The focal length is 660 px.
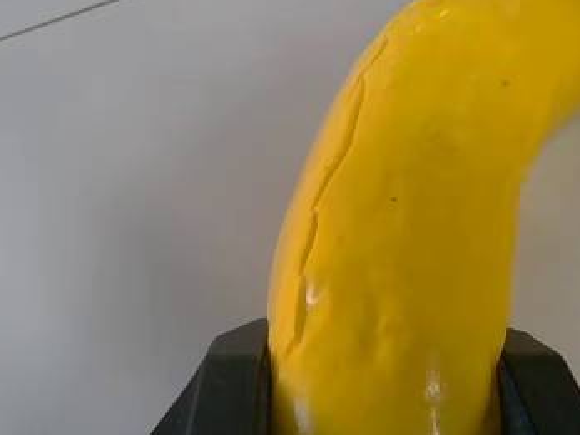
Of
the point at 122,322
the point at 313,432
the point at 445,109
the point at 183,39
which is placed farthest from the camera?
the point at 183,39

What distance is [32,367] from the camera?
0.11 m

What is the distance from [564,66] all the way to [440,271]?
0.166ft

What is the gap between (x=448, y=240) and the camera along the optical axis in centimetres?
7.6

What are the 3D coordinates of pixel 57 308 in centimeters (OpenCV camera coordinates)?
(-4.1, 1.6, 11.5)

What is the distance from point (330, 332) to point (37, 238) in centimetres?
7.7

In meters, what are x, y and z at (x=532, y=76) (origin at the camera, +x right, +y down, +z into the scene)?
(0.035, -0.020, 0.097)

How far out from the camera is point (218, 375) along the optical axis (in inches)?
2.83

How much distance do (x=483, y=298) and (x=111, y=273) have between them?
0.07 m

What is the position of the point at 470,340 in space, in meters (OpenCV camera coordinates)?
(0.020, 0.013, 0.070)

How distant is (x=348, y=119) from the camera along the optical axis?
8.7 cm

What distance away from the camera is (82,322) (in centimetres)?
11.3

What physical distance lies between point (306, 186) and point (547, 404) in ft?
0.12

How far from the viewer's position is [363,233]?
0.245ft

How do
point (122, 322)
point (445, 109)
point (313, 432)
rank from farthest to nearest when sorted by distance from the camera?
point (122, 322)
point (445, 109)
point (313, 432)

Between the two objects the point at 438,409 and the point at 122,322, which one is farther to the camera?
the point at 122,322

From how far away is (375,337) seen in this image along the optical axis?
6.8 cm

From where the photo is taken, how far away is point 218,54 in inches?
6.03

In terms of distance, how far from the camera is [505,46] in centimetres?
9.5

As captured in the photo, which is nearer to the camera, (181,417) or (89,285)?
(181,417)

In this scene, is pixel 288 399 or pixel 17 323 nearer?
pixel 288 399

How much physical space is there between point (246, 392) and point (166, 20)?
0.12m

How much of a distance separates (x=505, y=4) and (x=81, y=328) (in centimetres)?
8.5
